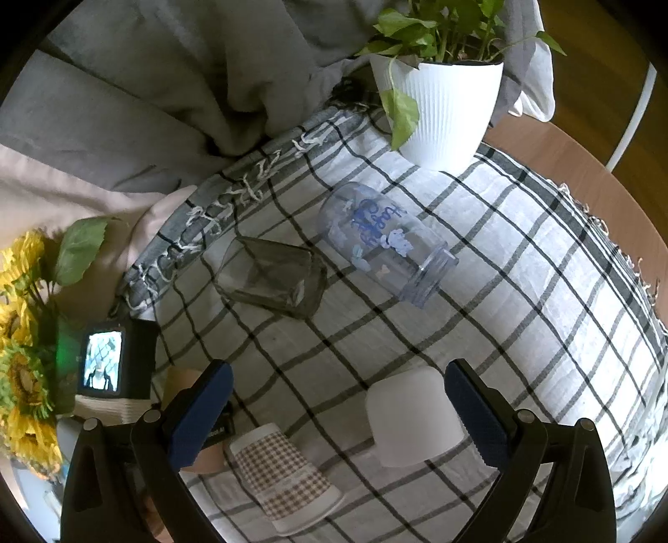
camera-to-pink cup at (182, 375) distance: 21.1 centimeters
distance the checked paper cup at (284, 480) to the pink cup at (182, 375): 14.0 centimeters
the white plant pot at (442, 104) camera distance: 17.8 centimeters
d(pixel (143, 299), the white cup at (411, 415)): 39.6 centimeters
the checked paper cup at (284, 480) depth estimate: 15.8 centimeters
the white cup at (411, 415) or pixel (340, 401) farther away: pixel (340, 401)
3D dist the white plant pot at (442, 104) to pixel (340, 401): 29.5 centimeters
pixel (454, 428) depth (from camera): 14.9 centimeters
